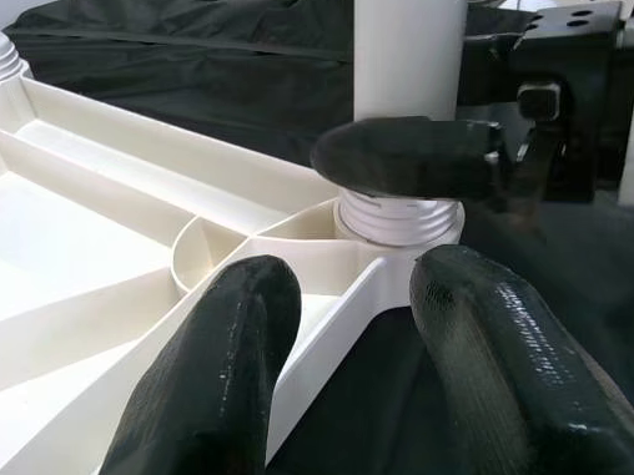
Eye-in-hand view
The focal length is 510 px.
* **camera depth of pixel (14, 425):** 181 millimeters.
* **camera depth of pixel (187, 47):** 444 millimeters.
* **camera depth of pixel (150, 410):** 60 millimeters.
